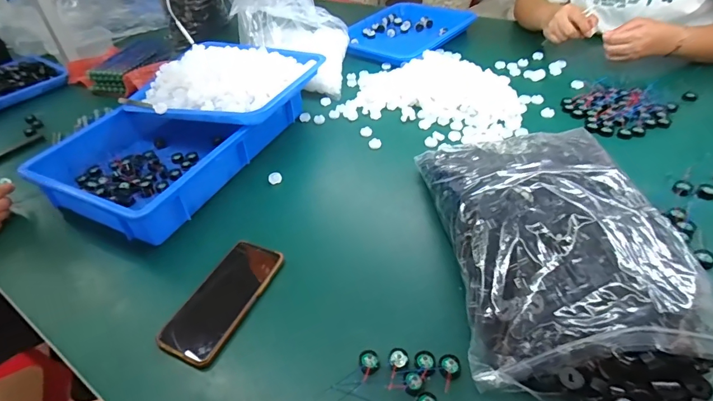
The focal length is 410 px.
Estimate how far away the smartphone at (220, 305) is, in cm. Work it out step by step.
Opposite edges: (262, 247), (178, 358)
Actual size across the line of sight ≈ 16.8 cm
Size in pixels = √((262 − 178)² + (358 − 247)²) = 139 px
Distance = focal length × actual size / size in pixels = 410 × 16.8 / 139 = 49.6 cm
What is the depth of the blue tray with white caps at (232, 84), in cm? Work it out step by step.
Opposite edges: (120, 101), (321, 57)
Actual size across the line of sight ≈ 38.4 cm
Size in pixels = √((321 − 120)² + (101 − 57)²) = 206 px
Distance = focal length × actual size / size in pixels = 410 × 38.4 / 206 = 76.4 cm
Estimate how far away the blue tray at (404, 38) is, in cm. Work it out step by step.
Opposite edges: (348, 52), (477, 16)
Actual size across the line of sight ≈ 34.5 cm
Size in pixels = √((477 − 348)² + (52 − 16)²) = 134 px
Distance = focal length × actual size / size in pixels = 410 × 34.5 / 134 = 105.6 cm
